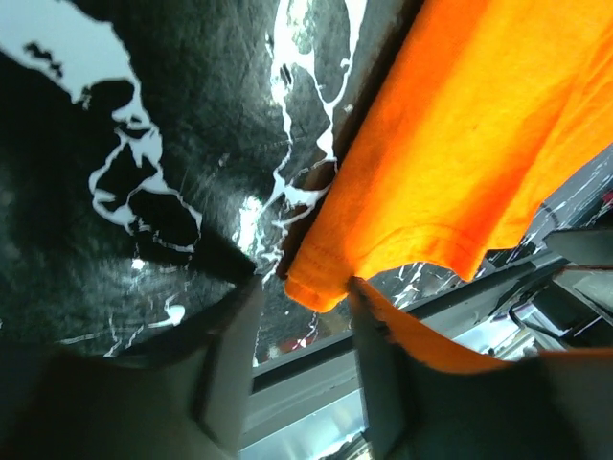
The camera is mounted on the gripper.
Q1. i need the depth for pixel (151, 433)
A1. That's 5.5 cm.

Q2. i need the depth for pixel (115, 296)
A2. That's 11.5 cm.

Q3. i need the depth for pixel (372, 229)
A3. That's 13.9 cm.

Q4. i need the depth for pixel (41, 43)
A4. That's 6.2 cm.

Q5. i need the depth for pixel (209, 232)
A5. That's 11.6 cm.

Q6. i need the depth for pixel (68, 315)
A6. That's 11.1 cm.

